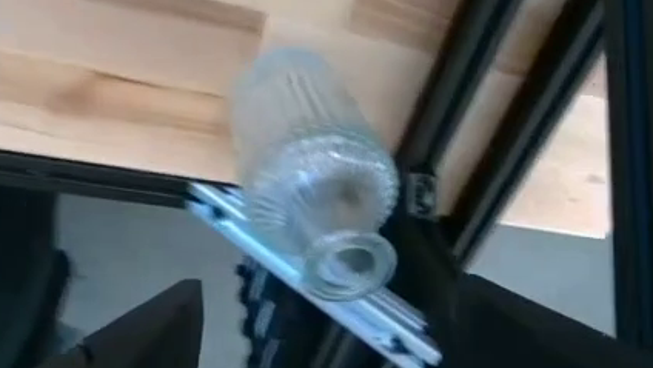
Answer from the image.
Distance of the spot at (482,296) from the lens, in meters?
About 0.094 m.
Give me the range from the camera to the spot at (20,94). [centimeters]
About 22.7 cm.
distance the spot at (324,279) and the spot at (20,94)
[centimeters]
About 17.2 cm.
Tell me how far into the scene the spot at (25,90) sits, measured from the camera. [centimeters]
About 22.7 cm.
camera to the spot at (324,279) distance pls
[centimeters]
About 17.3 cm.
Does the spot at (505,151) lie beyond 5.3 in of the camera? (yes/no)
Yes.
